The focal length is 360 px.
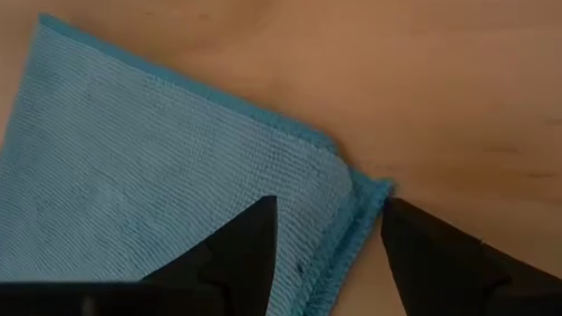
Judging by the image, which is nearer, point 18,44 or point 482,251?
point 482,251

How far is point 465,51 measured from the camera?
0.296 ft

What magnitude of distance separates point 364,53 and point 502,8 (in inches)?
1.45

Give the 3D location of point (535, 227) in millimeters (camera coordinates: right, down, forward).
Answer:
(61, 17, 82)

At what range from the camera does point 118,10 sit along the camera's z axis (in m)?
0.166

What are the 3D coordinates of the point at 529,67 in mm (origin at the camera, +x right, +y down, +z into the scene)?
(60, -22, 83)

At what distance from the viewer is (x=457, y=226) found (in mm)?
92

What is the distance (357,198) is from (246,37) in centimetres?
6.9

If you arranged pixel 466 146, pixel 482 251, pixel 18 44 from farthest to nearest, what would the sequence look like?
pixel 18 44, pixel 466 146, pixel 482 251

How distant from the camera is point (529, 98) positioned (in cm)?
8.3

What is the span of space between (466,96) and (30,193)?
7.94 inches

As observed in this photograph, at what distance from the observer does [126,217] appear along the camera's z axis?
0.155 meters

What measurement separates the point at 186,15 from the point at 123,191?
0.077 metres

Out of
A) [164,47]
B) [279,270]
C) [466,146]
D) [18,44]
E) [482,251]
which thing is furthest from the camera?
[18,44]

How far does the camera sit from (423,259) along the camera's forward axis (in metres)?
0.079

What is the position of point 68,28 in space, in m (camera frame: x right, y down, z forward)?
(-0.102, -0.062, 0.179)

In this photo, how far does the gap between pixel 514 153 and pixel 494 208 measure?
1.4cm

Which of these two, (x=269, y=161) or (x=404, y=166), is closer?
(x=404, y=166)

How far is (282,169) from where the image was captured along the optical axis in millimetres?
119

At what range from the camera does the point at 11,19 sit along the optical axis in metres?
0.211

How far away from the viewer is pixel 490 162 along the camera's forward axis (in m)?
0.088

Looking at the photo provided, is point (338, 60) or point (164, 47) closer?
point (338, 60)

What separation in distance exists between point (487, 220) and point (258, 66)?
8.6cm
